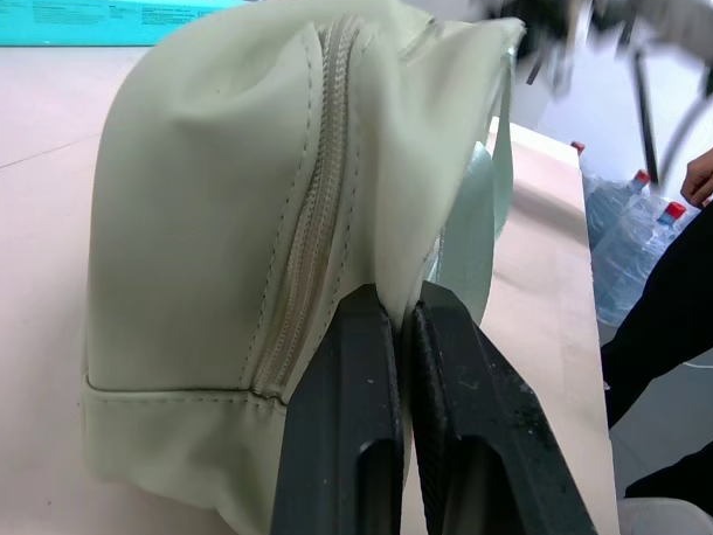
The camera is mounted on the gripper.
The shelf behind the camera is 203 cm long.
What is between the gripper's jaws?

Part of the pale green bag is between the gripper's jaws.

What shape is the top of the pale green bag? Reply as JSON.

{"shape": "rounded"}

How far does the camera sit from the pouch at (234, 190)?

Roughly 9.6 cm.

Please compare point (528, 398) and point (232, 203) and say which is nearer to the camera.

Point (528, 398).

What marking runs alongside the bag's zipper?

A line of stitching runs along each side of the zipper.

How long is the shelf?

The shelf is 203 cm long.

